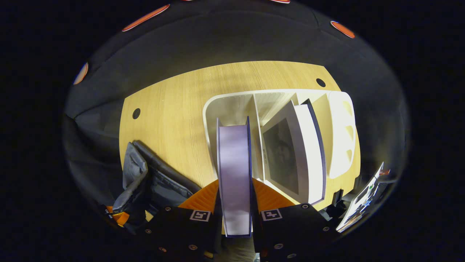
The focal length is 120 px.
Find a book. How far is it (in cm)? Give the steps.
Pixel: (234, 174)
Endpoints: (218, 179), (252, 177)
Apparent span = √((252 - 218)² + (179 - 177)²) = 34 px
Real span ≈ 3.7 cm
Distance = focal length × real span / apparent span = 120 × 3.7 / 34 = 13.1 cm
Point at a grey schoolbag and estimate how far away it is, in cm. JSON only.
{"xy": [145, 182], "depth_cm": 30.6}
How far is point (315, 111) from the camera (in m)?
0.23
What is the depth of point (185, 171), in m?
0.34
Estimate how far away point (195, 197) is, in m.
0.10
